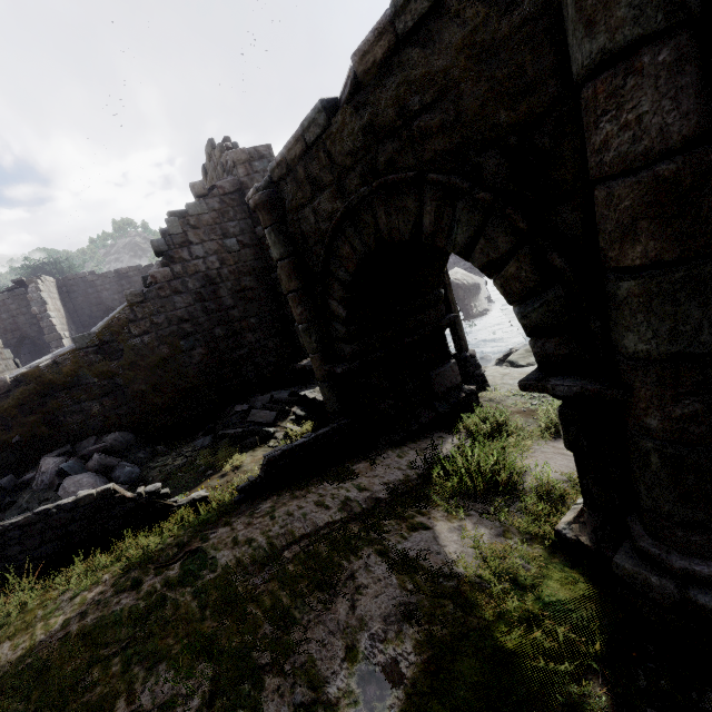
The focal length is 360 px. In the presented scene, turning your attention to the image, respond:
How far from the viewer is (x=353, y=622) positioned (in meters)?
3.26

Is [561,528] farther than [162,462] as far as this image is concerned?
No

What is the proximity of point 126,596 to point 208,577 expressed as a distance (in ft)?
3.09

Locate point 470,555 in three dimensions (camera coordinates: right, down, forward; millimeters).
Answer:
(1236, 2164, 3857)

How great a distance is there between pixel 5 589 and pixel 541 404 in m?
9.81

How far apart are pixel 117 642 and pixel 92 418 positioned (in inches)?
305

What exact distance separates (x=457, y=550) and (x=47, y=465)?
909 centimetres

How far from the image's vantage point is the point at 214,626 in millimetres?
3414

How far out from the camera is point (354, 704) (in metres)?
2.65

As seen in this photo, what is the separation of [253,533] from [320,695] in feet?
7.99

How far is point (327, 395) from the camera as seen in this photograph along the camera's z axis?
7309 mm

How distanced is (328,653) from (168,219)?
10837mm

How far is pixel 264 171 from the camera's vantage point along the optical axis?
10.9 meters

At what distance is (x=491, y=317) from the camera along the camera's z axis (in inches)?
1117

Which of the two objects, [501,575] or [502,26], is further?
[501,575]

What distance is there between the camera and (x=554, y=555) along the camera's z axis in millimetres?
3789

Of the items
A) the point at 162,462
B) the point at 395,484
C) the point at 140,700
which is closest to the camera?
the point at 140,700

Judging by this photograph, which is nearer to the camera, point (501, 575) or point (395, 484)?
point (501, 575)

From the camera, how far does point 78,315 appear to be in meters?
25.0

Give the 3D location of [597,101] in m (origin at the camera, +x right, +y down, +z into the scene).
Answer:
(1.53, -1.61, 2.25)

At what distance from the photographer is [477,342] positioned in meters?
22.3

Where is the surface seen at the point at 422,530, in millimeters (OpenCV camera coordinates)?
(816, 2145, 4387)

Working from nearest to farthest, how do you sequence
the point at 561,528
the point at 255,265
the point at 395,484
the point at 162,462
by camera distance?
1. the point at 561,528
2. the point at 395,484
3. the point at 162,462
4. the point at 255,265
